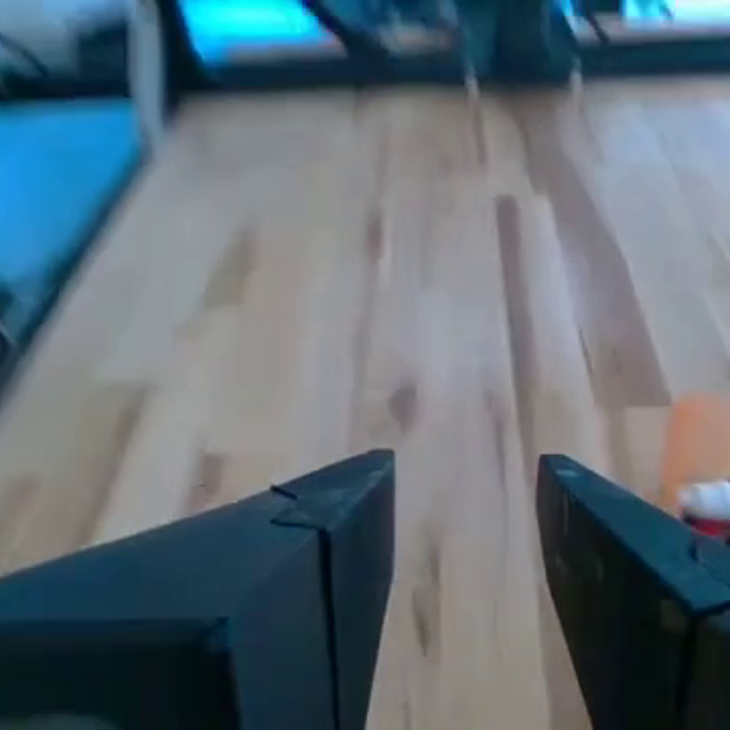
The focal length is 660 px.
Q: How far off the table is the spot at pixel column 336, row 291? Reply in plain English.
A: Measured up from the table, the spot at pixel column 336, row 291 is at 0.0 cm.
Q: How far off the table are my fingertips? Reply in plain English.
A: The fingertips are 20.0 cm off the table.
